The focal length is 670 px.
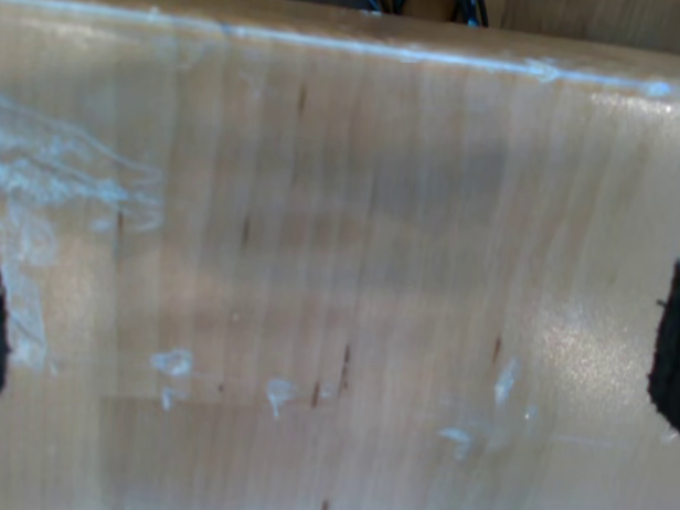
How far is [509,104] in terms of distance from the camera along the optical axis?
10.4 centimetres

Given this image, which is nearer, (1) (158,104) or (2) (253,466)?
(1) (158,104)

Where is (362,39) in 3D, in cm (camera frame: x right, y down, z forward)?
(0.3, -3.2, 10.1)

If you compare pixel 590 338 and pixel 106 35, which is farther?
pixel 590 338

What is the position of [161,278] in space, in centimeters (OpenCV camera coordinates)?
(-3.0, 0.4, 11.4)

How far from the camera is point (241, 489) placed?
13.4cm

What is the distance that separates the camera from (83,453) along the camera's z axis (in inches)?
5.05

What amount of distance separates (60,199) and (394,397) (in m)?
0.068

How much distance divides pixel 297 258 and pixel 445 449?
50mm

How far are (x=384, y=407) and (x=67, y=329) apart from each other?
0.058m

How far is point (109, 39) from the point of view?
98 mm

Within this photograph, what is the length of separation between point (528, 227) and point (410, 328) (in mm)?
27

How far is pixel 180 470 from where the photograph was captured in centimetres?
13.1

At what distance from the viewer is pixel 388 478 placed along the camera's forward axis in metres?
0.134

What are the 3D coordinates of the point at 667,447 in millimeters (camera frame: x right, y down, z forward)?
(65, 38, 134)

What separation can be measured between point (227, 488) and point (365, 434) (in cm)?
3.0

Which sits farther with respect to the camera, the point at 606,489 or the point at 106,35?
the point at 606,489

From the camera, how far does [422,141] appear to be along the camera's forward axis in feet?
0.348

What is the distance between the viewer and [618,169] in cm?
10.9

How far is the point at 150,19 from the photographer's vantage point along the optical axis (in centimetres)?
9.8
